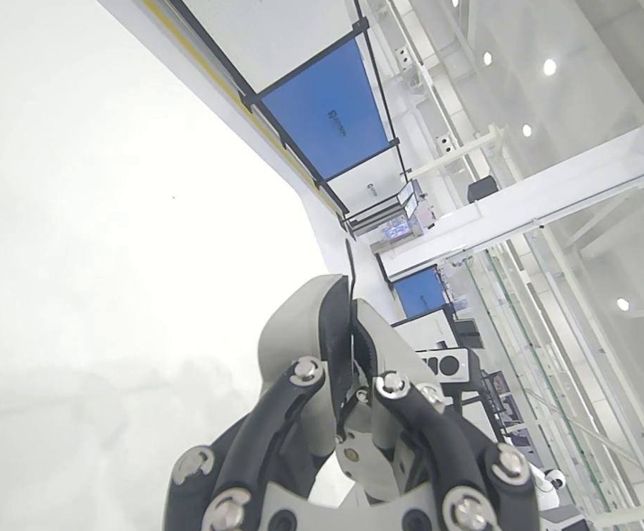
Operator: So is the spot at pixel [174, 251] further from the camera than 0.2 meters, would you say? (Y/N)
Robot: Y
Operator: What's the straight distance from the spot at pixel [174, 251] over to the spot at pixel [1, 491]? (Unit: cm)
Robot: About 20.9 centimeters
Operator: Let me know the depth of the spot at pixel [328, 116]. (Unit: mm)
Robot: About 2752 millimeters
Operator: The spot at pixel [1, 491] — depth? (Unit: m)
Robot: About 0.136 meters
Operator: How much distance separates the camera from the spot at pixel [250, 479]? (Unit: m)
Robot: About 0.066 meters
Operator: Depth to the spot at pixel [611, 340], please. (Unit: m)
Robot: About 3.727 meters
